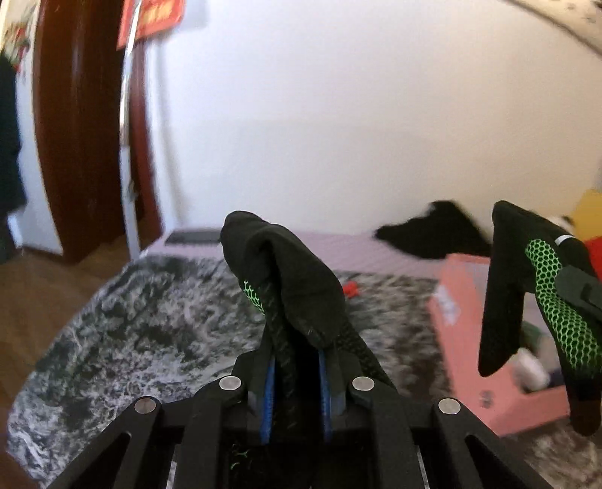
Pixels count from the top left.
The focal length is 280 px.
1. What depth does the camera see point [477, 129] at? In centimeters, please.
Around 57.2 centimeters.
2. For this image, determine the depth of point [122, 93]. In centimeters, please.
Around 64.5 centimeters.
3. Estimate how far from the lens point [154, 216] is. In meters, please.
Roughly 0.902 meters from the viewpoint.
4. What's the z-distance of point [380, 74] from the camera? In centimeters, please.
56.8 centimeters, roughly.
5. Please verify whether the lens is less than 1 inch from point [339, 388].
Nope
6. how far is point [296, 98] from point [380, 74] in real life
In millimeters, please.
Just about 225 millimeters.
